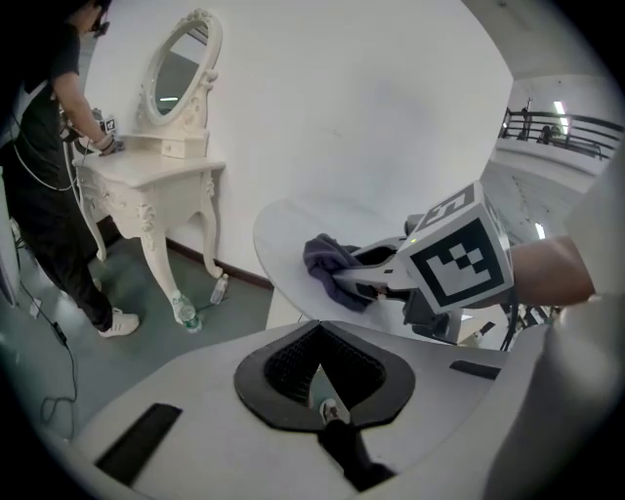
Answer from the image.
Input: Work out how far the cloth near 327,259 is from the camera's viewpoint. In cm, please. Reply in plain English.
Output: The camera is separated from the cloth near 327,259 by 19.6 cm.
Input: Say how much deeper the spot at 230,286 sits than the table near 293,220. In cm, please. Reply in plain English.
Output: The spot at 230,286 sits deeper in the scene than the table near 293,220, by 58.9 cm.
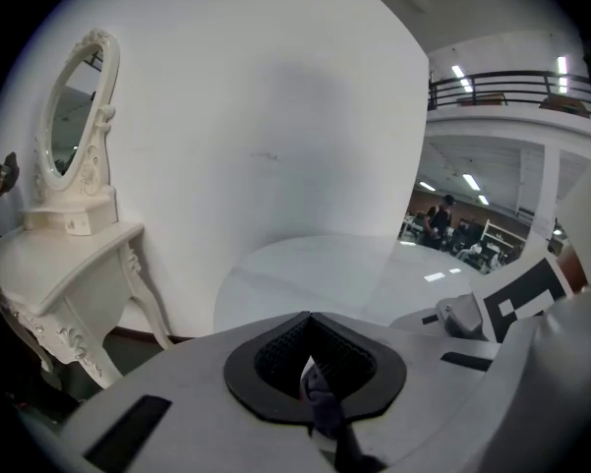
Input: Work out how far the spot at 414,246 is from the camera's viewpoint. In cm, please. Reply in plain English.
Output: The camera is separated from the spot at 414,246 by 70.2 cm.
